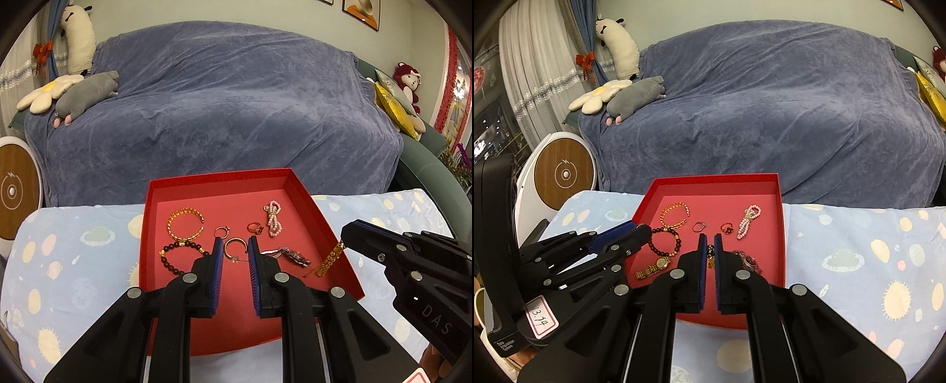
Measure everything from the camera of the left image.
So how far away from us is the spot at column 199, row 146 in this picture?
Depth: 0.684 m.
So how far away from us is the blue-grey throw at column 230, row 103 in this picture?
Depth: 0.680 m.
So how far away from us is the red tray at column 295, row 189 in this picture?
Depth: 0.305 m.
